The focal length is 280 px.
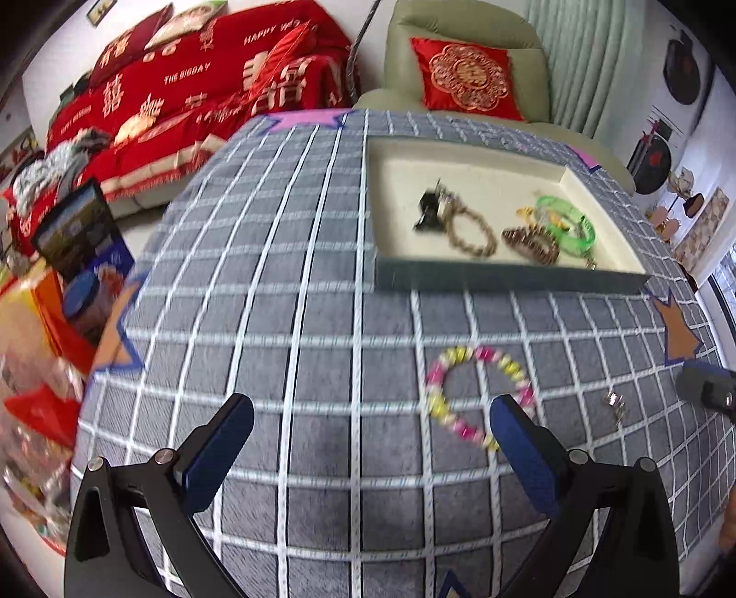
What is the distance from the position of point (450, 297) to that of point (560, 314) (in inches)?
2.86

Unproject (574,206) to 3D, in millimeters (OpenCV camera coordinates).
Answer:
(190, -102, 202)

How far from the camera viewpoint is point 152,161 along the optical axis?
2.464 ft

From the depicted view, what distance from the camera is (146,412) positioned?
11.7cm

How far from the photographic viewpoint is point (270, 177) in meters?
0.220

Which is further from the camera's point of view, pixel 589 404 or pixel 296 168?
pixel 296 168

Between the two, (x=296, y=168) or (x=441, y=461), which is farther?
(x=296, y=168)

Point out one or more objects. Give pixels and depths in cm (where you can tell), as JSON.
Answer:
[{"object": "green armchair", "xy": [468, 21]}, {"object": "green bangle", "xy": [568, 221]}, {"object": "brown coil hair tie", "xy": [529, 242]}, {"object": "black clip", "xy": [428, 214], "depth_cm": 18.4}, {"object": "brown bead bracelet", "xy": [474, 232]}, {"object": "small pink earring", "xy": [617, 407]}]

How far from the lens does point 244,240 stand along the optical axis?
0.179 metres

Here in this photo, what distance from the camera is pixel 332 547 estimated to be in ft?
0.297

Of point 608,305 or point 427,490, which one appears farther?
point 608,305

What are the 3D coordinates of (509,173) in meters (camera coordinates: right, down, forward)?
(0.130, -0.132, 0.220)

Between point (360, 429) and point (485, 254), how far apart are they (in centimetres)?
12.7

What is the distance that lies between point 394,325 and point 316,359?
4.3 cm

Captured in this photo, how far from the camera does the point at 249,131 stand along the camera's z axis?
28.8 centimetres

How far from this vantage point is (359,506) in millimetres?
101

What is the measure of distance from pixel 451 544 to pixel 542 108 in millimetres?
1162

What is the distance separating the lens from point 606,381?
4.82 inches
